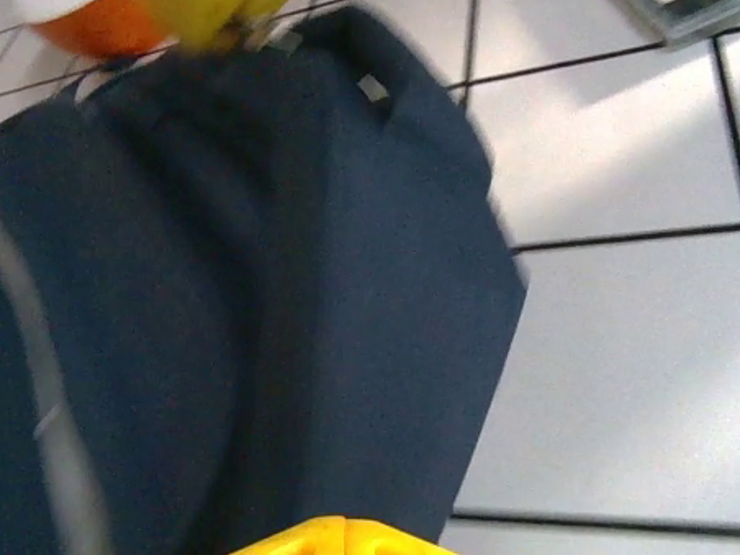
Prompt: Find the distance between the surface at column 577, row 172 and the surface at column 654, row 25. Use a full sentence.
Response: The actual distance between the surface at column 577, row 172 and the surface at column 654, row 25 is close to 8.1 centimeters.

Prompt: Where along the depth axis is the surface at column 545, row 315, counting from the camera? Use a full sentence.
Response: Along the camera's viewing axis, the surface at column 545, row 315 is 22.5 centimeters out.

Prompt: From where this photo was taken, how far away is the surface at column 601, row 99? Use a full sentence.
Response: The surface at column 601, row 99 is at a depth of 27.6 centimeters.

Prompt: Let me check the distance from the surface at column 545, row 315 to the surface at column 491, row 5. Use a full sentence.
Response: The surface at column 545, row 315 and the surface at column 491, row 5 are 18.8 centimeters apart.

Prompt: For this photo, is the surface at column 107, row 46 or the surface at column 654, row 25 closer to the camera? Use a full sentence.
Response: Of the surface at column 654, row 25 and the surface at column 107, row 46, the one nearer the lens is the surface at column 654, row 25.

